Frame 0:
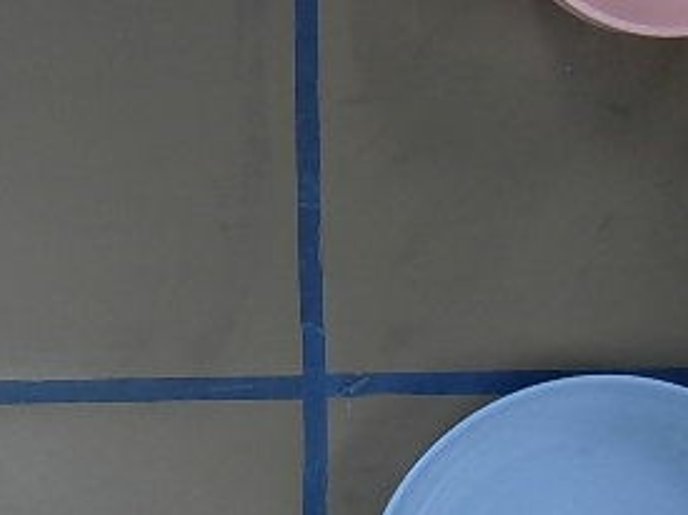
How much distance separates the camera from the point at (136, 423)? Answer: 48.8 centimeters
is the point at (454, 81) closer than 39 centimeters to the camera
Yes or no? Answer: no
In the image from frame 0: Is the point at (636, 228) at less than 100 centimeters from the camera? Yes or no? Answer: yes
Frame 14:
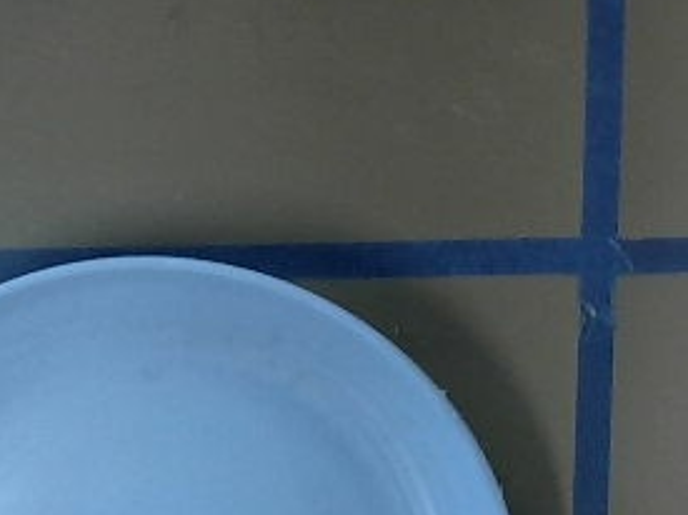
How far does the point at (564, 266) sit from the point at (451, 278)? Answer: 3.1 centimeters
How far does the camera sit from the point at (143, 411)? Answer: 31.4 centimeters
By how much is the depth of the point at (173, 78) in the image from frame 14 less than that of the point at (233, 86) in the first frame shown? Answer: 18.4 centimeters
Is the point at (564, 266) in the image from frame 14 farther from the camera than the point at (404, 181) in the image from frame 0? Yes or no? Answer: no
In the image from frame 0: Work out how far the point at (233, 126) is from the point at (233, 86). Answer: 1.7 centimeters
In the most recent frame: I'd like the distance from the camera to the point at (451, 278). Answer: 31.9 centimeters
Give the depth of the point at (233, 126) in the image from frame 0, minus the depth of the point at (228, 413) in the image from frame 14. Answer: 18.0 centimeters
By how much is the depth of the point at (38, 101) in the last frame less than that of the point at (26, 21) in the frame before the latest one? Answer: 18.1 centimeters
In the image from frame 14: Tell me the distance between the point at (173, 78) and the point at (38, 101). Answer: 3.7 centimeters
